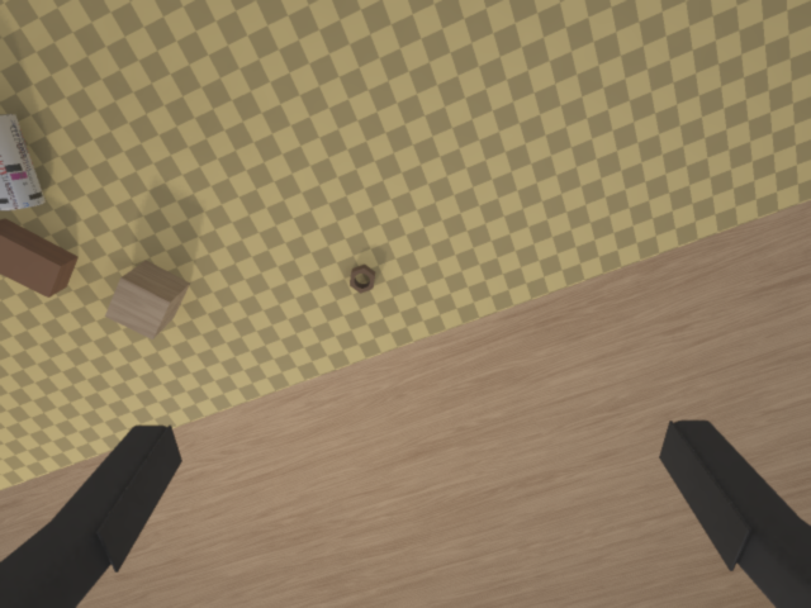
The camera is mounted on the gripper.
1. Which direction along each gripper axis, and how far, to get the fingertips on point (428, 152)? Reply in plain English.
Point (428, 152) is 0.4 inches to the right, 0.7 inches up and 11.1 inches forward.
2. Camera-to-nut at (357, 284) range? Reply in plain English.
About 15.2 inches from the camera.
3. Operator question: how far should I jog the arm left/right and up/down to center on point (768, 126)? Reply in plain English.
Slide 10.0 inches to the right and 1.4 inches up.
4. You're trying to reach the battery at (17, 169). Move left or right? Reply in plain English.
The battery at (17, 169)? left.
